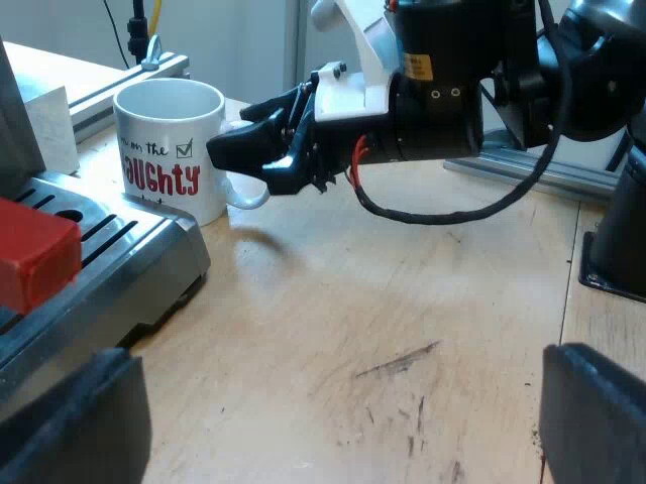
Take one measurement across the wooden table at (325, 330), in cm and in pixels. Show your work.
True size ≈ 29.4 cm
Opposite edges: (159, 330), (588, 330)
Size in pixels = 588 − 159 = 429 px
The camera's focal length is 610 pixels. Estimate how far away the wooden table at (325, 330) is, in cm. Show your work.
Depth = focal length × true size / size in pixels = 610 × 29.4 / 429 = 41.8 cm
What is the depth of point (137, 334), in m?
0.391
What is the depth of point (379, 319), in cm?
42.3
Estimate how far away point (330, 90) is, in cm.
39.8
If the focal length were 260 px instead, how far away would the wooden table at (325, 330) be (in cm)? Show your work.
Depth = focal length × true size / size in pixels = 260 × 29.4 / 429 = 17.8 cm
